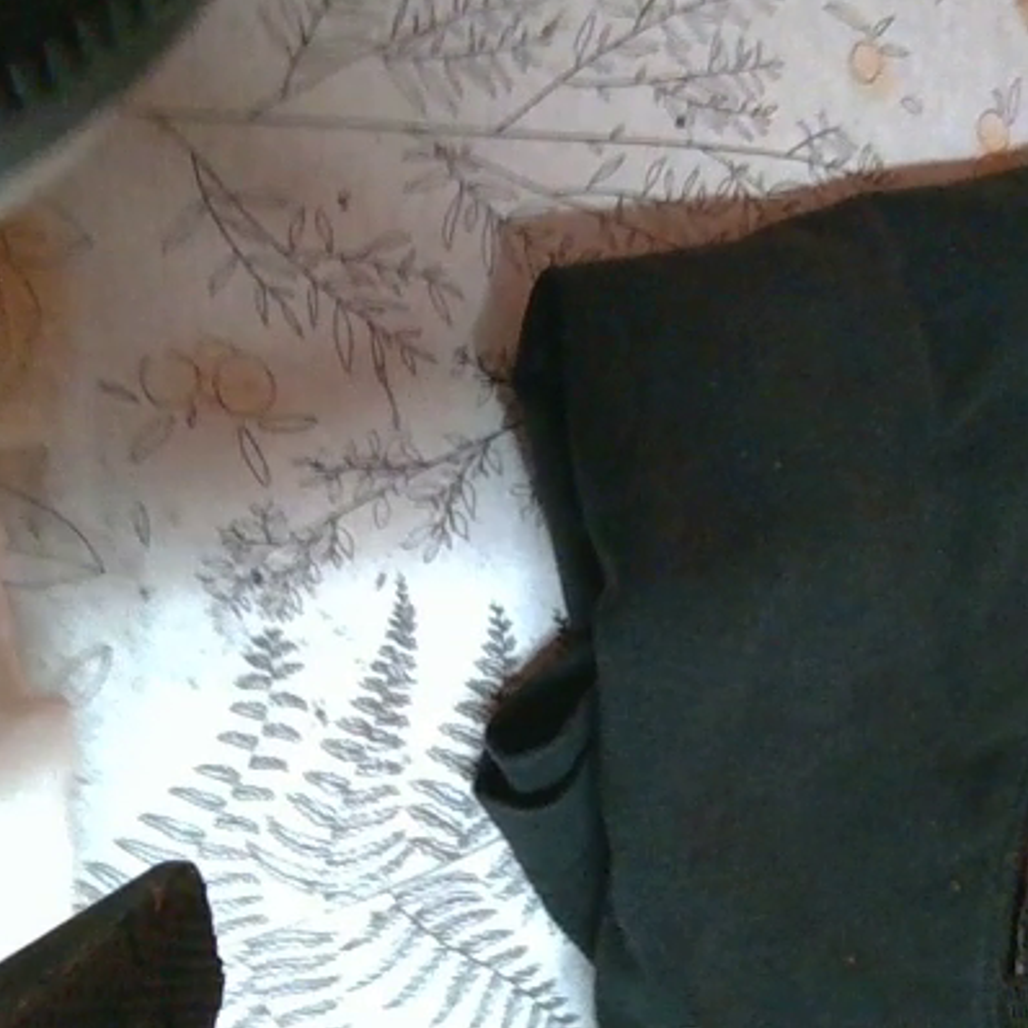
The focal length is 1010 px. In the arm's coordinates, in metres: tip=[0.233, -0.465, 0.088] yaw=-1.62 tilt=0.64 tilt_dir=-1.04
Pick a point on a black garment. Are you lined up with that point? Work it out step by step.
Black garment: pixel (987, 504)
Spot straight below the gripper: (345, 708)
Gap right in the picture: about 0.140 m
Gap up in the picture: about 0.028 m
Picture right, in the arm's axes = (cos(yaw), sin(yaw)) = (cos(-1.62), sin(-1.62)) = (-0.049, -0.999)
Picture up, in the arm's axes = (-sin(yaw), cos(yaw)) = (0.999, -0.049)
Move = gap right * picture right + gap up * picture up = 0.140 * (-0.049, -0.999) + 0.028 * (0.999, -0.049) = (0.021, -0.141) m
Target = tip + move = (0.233, -0.465) + (0.021, -0.141) = (0.254, -0.606) m
Distance to move = sqrt(0.021^2 + (-0.141)^2) = 0.143 m
Lined up (within 0.02 m)? 0.143 >= 0.02, so no
